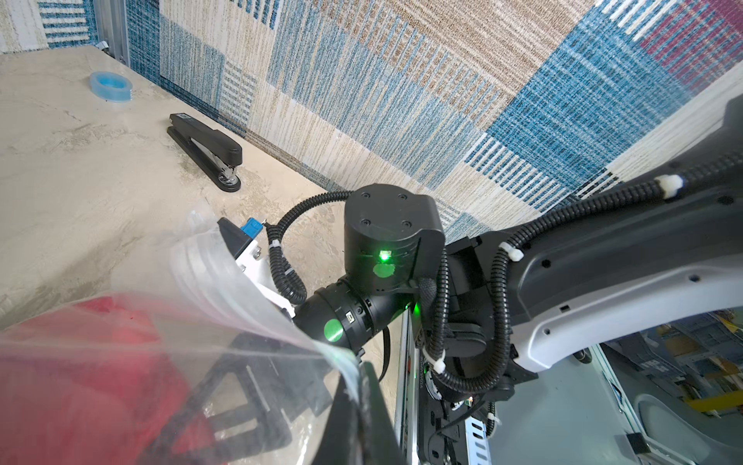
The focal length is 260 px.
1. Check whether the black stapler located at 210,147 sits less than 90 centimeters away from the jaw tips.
Yes
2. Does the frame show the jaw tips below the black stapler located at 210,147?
Yes
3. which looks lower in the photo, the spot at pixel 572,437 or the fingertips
The spot at pixel 572,437
